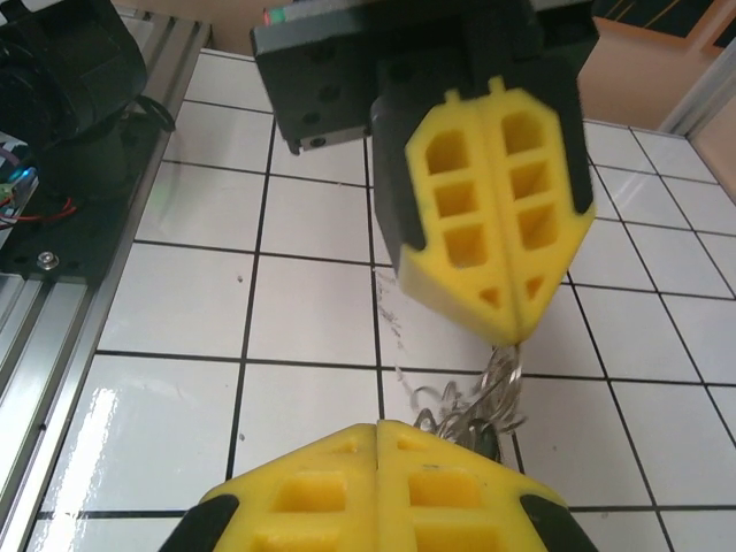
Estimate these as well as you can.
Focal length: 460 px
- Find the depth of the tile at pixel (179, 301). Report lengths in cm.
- 34.2 cm
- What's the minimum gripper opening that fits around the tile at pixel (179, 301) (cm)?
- 9.5 cm
